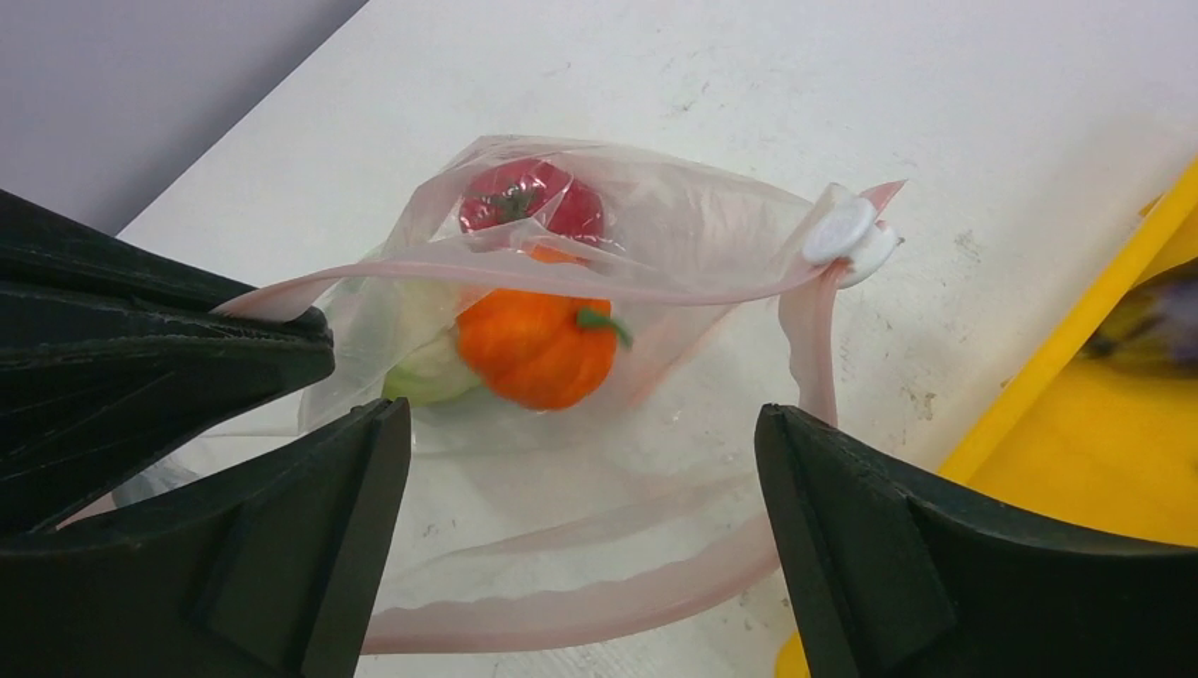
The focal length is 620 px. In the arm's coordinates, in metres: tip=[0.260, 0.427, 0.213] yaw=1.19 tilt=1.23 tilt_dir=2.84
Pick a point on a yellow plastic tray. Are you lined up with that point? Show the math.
Yellow plastic tray: at (1080, 448)
Going straight down, the gripper lands at: (665, 494)
Offset right in the image ~ 0.207 m
Offset up in the image ~ 0.017 m
Image right, in the arm's axes = (cos(yaw), sin(yaw)) = (cos(1.19), sin(1.19)) = (0.372, 0.928)
Image up, in the arm's axes = (-sin(yaw), cos(yaw)) = (-0.928, 0.372)
Move = offset right * image right + offset up * image up = 0.207 * (0.372, 0.928) + 0.017 * (-0.928, 0.372) = (0.061, 0.198) m
New position = tip + move = (0.260, 0.427) + (0.061, 0.198) = (0.321, 0.625) m
Distance to move = sqrt(0.061**2 + 0.198**2) = 0.207 m
Lined up (within 0.02 m)? 0.207 >= 0.02, so no
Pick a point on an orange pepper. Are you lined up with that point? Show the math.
Orange pepper: at (538, 339)
Going straight down, the gripper lands at: (665, 494)
Offset right in the image ~ -0.045 m
Offset up in the image ~ 0.059 m
Image right, in the arm's axes = (cos(yaw), sin(yaw)) = (cos(1.19), sin(1.19)) = (0.372, 0.928)
Image up, in the arm's axes = (-sin(yaw), cos(yaw)) = (-0.928, 0.372)
Move = offset right * image right + offset up * image up = -0.045 * (0.372, 0.928) + 0.059 * (-0.928, 0.372) = (-0.071, -0.020) m
New position = tip + move = (0.260, 0.427) + (-0.071, -0.020) = (0.189, 0.407) m
Distance to move = sqrt((-0.071)**2 + (-0.020)**2) = 0.074 m
Lined up (within 0.02 m)? 0.074 >= 0.02, so no
